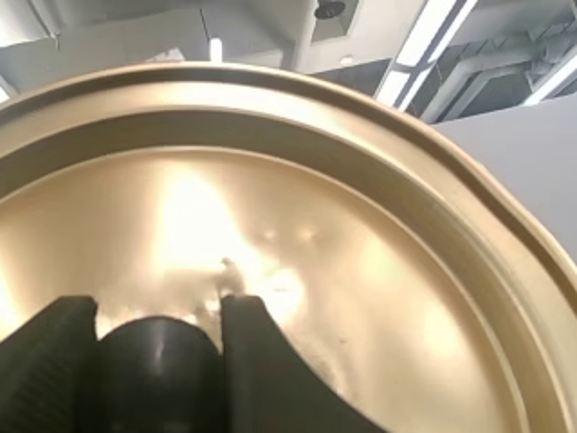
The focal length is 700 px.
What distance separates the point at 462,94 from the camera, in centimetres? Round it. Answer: ~471 centimetres
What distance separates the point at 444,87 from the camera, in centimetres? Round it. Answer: ~456 centimetres
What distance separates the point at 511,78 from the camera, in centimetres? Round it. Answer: ~463 centimetres
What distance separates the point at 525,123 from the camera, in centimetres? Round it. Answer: ~44 centimetres
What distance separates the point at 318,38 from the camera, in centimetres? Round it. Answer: ~398 centimetres
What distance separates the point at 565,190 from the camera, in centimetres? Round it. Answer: ~42 centimetres
